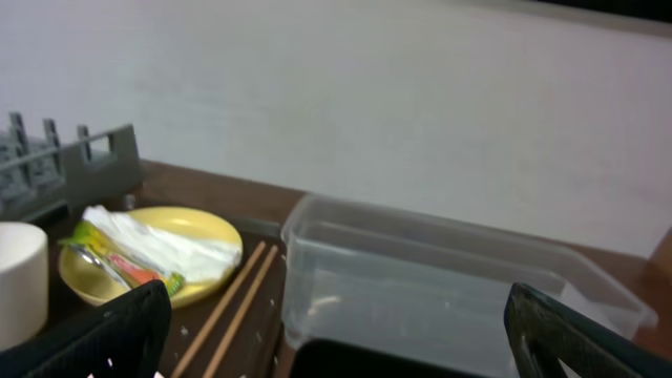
Out of the spot at (297, 248) and the spot at (174, 126), the one further from the camera is the spot at (174, 126).
Between the spot at (252, 315) and the spot at (630, 27), the one more in the foreground is the spot at (252, 315).
The Euclidean distance from the spot at (483, 361) to the spot at (630, 27) measures 527 millimeters.
Taking depth into account, the spot at (293, 312) and the spot at (61, 321) are 208 millimeters apart.
The spot at (293, 312) has a depth from the camera of 312 millimeters.
Judging by eye, the spot at (483, 361) is 301 millimeters from the camera.
